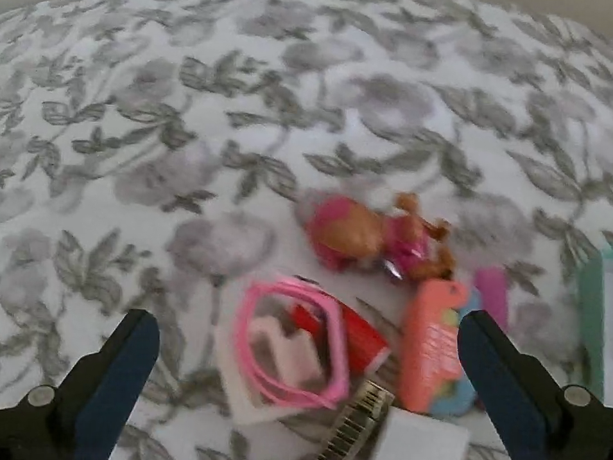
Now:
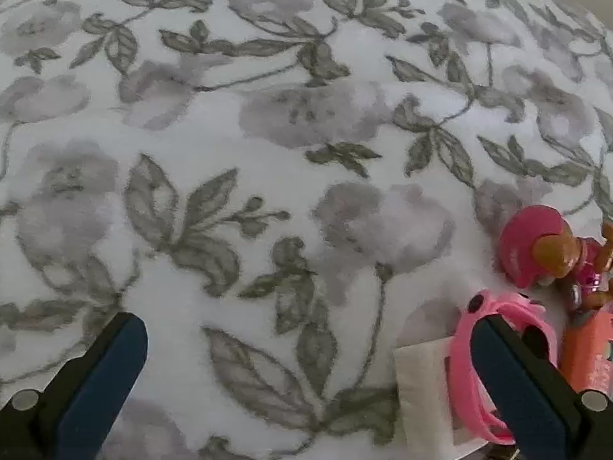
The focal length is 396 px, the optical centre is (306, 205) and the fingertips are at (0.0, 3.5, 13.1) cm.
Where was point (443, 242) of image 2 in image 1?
[266, 249]
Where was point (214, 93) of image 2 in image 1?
[102, 179]
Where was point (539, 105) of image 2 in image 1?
[364, 108]
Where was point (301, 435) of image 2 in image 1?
[165, 408]
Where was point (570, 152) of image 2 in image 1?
[412, 138]
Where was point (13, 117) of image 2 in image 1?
out of view
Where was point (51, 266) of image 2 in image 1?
[17, 312]
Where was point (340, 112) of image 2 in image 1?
[180, 170]
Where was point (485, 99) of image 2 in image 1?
[301, 122]
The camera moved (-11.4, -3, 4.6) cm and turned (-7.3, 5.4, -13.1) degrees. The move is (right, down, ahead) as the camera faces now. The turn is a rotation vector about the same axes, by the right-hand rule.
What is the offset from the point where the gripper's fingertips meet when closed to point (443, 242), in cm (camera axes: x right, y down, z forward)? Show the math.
Same point in image 1: (266, 249)
Lens distortion: small
Without the rotation = (266, 249) rotated by (7.3, -5.4, 13.1) degrees = (225, 184)
Shift in x = 225 - 443 = -218 px
Pixels from centre = 225 - 306 = -81 px
Depth = (focal length × move right - pixels from centre × move ahead) / shift = (396 × (-11.4) - (-81) × 4.6) / (-218) = (-4514.4 - (-372.6)) / (-218) = -4141.8 / (-218) = 19.0 cm
Right of the camera ≈ 6.9 cm
Down from the camera ≈ 1.8 cm
From the fingertips = (right, down, depth) - fingertips = (6.9, 1.8, 19.0) - (0.0, 3.5, 13.1) = (6.9, -1.7, 5.9) cm
Between the fingers? no
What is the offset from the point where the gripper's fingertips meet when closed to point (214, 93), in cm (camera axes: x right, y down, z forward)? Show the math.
Same point in image 1: (102, 179)
Lens distortion: too large to triangulate
Depth by eye ≈ 18.8 cm
Right of the camera ≈ -4.6 cm
Down from the camera ≈ -5.6 cm
From the fingertips = (right, down, depth) - fingertips = (-4.6, -5.6, 18.8) - (0.0, 3.5, 13.1) = (-4.6, -9.1, 5.7) cm
Between the fingers? no
